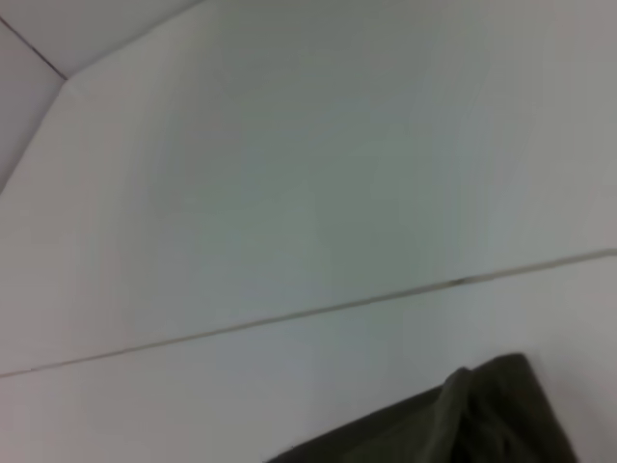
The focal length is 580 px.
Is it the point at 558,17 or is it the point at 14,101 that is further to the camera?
the point at 14,101

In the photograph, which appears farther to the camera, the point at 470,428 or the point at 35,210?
the point at 35,210

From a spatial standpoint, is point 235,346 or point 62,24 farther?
point 62,24

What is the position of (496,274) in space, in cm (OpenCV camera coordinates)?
(10.3, 2.4, 33.3)

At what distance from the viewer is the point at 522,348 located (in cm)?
29.9

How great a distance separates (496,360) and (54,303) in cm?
46.9

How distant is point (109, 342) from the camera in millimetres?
506

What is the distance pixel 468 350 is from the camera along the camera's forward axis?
1.033 ft

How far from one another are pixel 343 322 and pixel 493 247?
4.07 inches

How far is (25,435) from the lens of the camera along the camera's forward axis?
19.57 inches

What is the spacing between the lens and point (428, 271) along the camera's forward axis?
1.183ft

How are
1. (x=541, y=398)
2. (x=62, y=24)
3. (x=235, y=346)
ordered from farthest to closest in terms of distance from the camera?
(x=62, y=24) → (x=235, y=346) → (x=541, y=398)

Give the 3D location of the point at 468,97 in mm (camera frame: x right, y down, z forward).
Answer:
(114, -100, 436)

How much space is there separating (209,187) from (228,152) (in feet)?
0.145

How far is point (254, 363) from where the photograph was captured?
398 mm

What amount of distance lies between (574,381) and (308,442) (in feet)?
0.482

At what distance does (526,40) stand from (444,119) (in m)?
0.084

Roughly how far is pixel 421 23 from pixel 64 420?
0.458 metres

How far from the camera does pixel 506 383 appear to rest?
282 millimetres

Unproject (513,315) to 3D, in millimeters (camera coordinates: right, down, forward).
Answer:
(106, 44, 313)

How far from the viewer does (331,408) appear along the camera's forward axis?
34.1cm

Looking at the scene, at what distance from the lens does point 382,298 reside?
36.8 cm

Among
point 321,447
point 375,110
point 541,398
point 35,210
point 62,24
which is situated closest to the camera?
point 541,398
